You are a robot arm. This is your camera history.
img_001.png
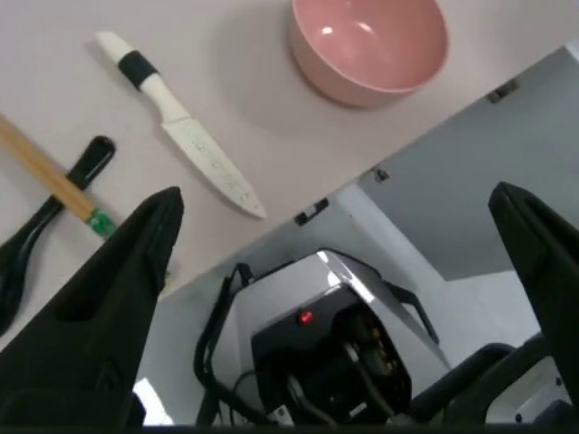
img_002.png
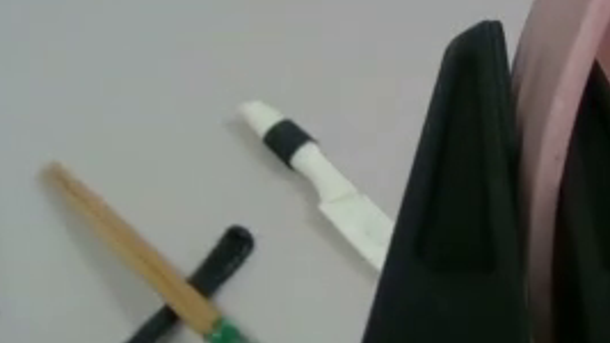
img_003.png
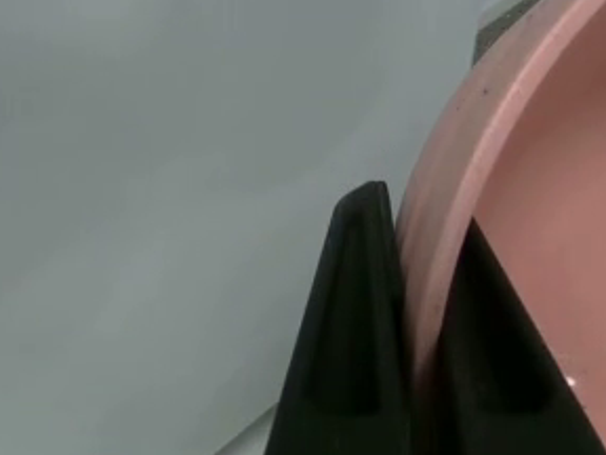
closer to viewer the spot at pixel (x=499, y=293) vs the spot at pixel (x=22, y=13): the spot at pixel (x=499, y=293)
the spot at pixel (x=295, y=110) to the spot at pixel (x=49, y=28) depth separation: 110 millimeters
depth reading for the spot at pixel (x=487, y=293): 87 millimeters
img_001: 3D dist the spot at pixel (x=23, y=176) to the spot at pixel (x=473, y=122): 709 millimeters
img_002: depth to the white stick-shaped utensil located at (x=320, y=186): 451 millimeters
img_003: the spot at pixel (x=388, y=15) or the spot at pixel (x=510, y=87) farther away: the spot at pixel (x=388, y=15)
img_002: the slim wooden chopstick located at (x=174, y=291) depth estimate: 403 millimeters
